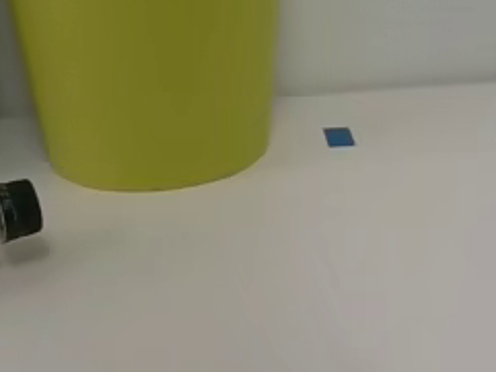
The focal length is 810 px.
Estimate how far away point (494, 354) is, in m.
0.340
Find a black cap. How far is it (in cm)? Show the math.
Position in the image: (21, 212)
Edges: (11, 182), (26, 235)
Size in the image = √((26 − 11)² + (235 − 182)²) = 55 px
Physical size ≈ 2.9 cm
Depth = focal length × physical size / size in the image = 810 × 2.9 / 55 = 42.7 cm
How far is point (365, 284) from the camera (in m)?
0.399
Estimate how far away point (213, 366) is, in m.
0.347
